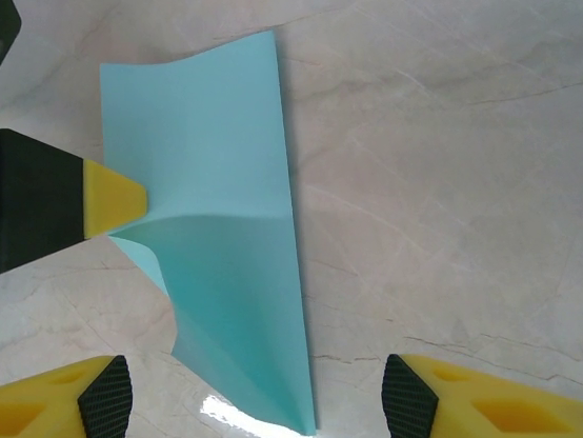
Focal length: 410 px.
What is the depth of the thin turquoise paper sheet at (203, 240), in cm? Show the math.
Real size ≈ 18.3 cm
Endpoints: (184, 59), (219, 391)
Size in the image = sqrt((219 - 184)^2 + (391 - 59)^2) = 334 px
Depth = focal length * real size / size in the image = 410 * 18.3 / 334 = 22.5 cm
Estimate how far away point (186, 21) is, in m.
0.24
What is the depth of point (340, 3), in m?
0.19
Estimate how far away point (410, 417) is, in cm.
7.8
